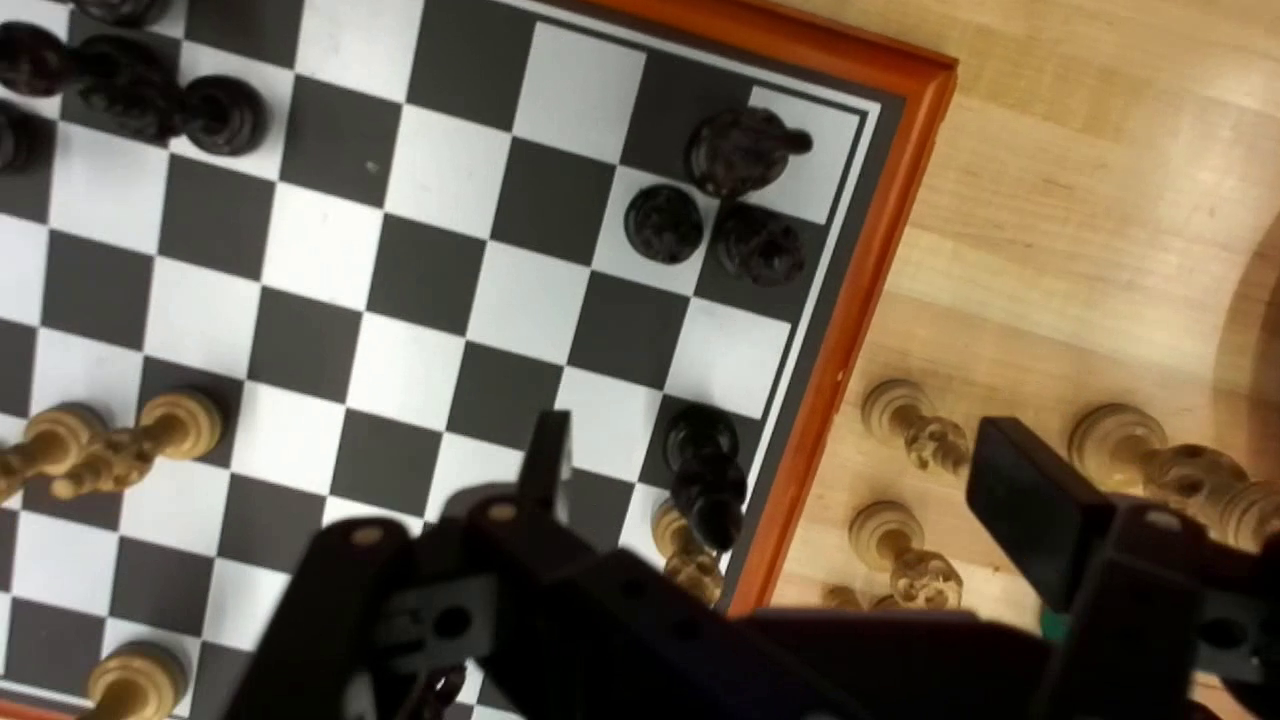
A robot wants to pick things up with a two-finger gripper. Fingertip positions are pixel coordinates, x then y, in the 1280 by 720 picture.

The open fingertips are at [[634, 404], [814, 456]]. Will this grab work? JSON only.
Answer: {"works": false, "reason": "slips"}

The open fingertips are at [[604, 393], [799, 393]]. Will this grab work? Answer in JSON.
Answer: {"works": false, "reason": "misses"}

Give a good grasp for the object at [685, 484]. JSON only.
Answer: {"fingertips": [[612, 491], [802, 478]]}

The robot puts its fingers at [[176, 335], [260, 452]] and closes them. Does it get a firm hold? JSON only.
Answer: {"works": false, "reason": "misses"}

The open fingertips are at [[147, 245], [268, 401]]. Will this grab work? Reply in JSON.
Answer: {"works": false, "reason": "misses"}

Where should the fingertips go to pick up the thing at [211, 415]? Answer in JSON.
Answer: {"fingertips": [[112, 395], [179, 494]]}

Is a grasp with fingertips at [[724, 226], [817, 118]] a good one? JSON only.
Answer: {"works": false, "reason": "blocked"}

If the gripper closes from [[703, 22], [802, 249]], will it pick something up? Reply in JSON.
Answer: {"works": false, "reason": "blocked"}

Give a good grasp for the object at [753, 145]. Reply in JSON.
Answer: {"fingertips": [[705, 88], [788, 204]]}

